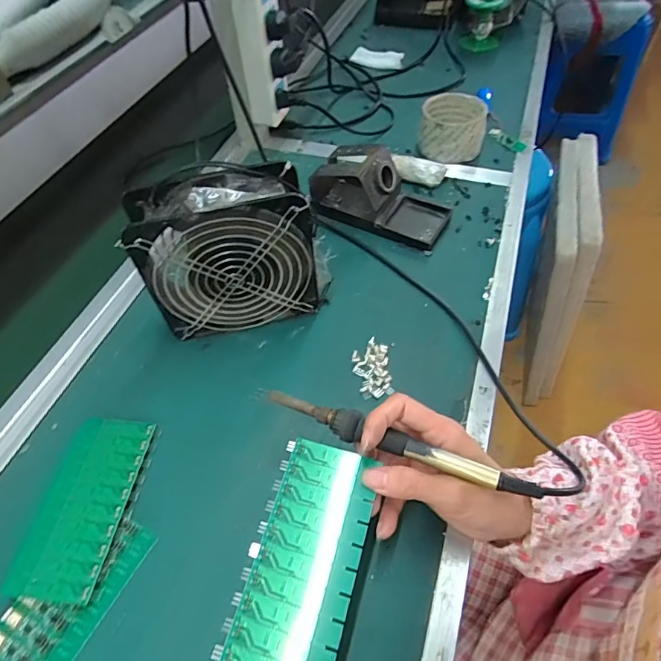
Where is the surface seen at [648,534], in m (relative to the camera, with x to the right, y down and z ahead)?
(0.242, 0.155, 0.346)

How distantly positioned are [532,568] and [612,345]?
1414mm

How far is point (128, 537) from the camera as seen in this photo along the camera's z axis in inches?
13.78

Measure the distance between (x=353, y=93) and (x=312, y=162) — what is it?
19.2 centimetres

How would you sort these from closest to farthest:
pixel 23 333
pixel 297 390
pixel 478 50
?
pixel 297 390 → pixel 23 333 → pixel 478 50

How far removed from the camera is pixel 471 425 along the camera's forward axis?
15.43 inches

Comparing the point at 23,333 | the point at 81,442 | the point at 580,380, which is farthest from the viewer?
the point at 580,380

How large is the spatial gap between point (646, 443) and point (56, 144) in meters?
0.740

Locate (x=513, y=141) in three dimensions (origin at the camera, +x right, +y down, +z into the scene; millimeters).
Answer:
(258, -267, 640)

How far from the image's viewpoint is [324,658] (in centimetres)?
25.8

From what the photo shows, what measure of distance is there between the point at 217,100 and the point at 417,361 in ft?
1.499

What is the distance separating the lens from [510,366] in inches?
52.91

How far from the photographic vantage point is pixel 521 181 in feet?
1.961

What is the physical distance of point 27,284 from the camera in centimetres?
63.8

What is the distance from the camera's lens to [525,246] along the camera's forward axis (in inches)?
46.59

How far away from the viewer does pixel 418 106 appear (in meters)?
0.712

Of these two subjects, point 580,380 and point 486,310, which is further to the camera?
point 580,380

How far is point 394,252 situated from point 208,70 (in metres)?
0.335

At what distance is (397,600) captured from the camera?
0.322 m

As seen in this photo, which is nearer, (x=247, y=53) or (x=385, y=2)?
(x=247, y=53)

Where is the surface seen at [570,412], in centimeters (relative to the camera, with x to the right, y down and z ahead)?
(78.9, 26.8, 149.6)

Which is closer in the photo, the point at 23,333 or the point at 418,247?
the point at 418,247

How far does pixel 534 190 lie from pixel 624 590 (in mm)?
945
